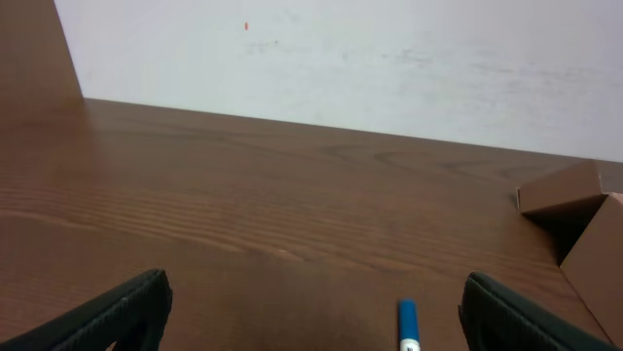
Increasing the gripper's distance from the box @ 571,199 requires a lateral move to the left.
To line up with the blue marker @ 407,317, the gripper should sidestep right.
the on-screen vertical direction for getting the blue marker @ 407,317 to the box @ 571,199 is up
